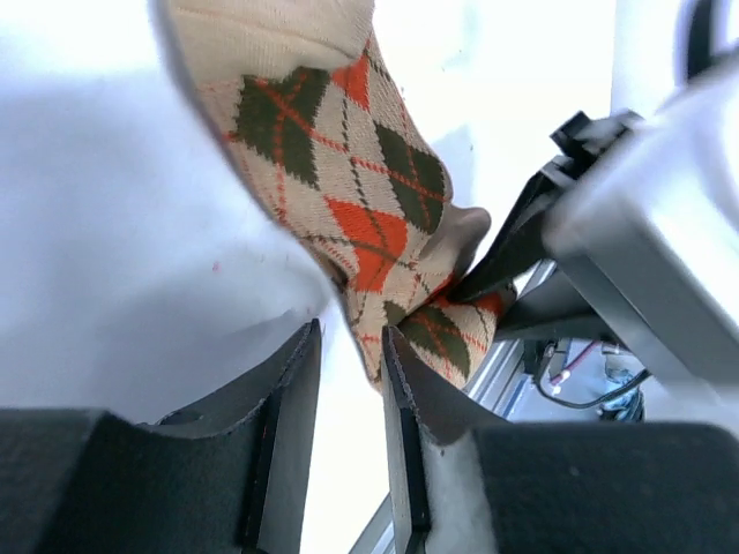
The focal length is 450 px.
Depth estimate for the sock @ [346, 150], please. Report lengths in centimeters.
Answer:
About 15.3 centimeters
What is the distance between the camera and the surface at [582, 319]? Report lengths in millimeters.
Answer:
About 167 millimeters
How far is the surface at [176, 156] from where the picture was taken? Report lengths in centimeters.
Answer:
About 11.7 centimeters
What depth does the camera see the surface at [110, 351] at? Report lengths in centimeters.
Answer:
About 11.0 centimeters
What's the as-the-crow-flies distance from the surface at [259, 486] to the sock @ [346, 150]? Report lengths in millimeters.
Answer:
About 113 millimeters
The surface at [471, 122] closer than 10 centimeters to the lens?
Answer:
No
